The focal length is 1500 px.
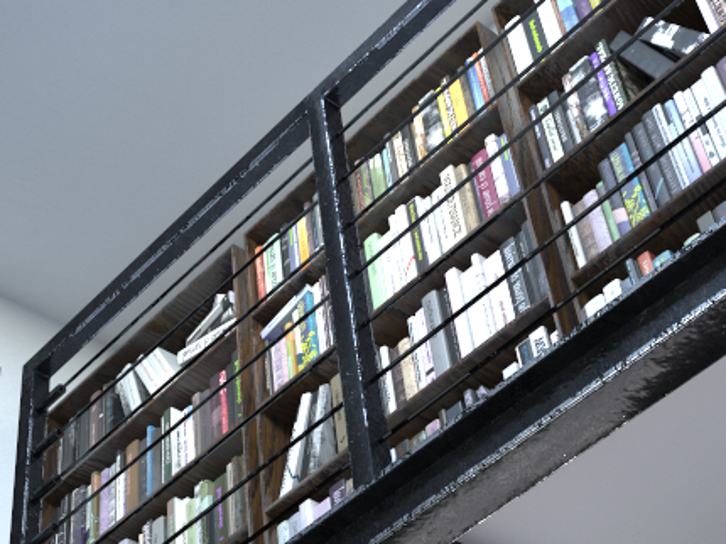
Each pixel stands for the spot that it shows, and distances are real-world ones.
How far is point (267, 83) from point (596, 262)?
1.46 metres

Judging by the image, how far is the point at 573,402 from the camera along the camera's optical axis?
169 cm

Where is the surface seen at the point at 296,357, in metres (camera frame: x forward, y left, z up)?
(3.47, 0.15, -0.20)

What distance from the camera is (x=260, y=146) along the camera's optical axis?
2.57 meters

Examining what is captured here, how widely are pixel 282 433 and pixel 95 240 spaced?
1.16 meters

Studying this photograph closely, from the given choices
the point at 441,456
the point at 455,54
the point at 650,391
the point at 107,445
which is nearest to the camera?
the point at 650,391

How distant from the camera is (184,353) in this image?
12.6 feet

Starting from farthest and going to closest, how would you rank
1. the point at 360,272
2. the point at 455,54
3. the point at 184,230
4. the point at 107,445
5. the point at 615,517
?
the point at 107,445 > the point at 455,54 > the point at 184,230 > the point at 360,272 > the point at 615,517

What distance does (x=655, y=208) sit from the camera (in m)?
2.76

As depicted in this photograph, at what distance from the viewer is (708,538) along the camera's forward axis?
2066 mm

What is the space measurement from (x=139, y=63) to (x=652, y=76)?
1509mm

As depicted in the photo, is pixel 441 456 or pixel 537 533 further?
pixel 537 533

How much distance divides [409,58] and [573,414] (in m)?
2.39

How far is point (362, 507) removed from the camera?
6.34 feet

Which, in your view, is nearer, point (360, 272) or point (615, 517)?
point (615, 517)

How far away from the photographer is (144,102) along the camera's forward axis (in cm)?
399

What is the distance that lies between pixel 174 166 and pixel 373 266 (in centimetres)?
100

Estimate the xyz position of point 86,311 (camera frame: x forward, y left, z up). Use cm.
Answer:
(281, 52, -7)

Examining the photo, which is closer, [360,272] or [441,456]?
[441,456]

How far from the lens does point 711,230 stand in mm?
1641

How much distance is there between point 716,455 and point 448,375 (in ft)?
3.58

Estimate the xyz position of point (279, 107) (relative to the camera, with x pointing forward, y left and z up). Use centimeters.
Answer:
(405, 23, 45)

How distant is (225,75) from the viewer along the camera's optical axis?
3953mm
